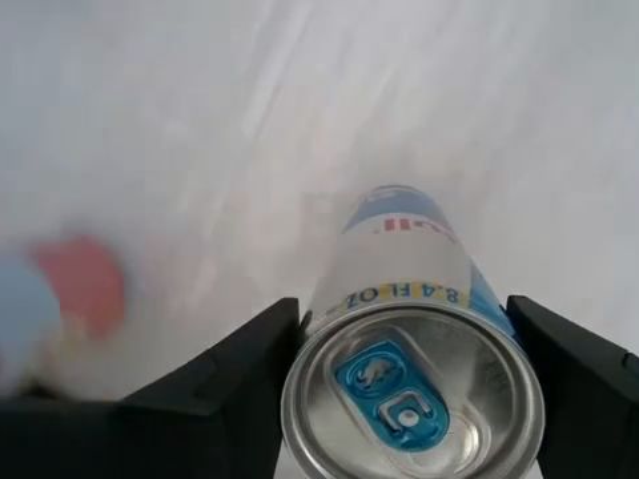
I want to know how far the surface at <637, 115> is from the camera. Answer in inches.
Its depth is about 8.0 inches.
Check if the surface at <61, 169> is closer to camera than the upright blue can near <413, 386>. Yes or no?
No
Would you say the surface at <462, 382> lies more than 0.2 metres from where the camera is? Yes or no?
No
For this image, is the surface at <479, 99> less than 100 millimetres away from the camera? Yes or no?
No
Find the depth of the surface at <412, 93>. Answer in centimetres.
21.6 centimetres from the camera.
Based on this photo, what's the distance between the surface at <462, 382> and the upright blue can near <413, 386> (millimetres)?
The distance is about 10 millimetres.
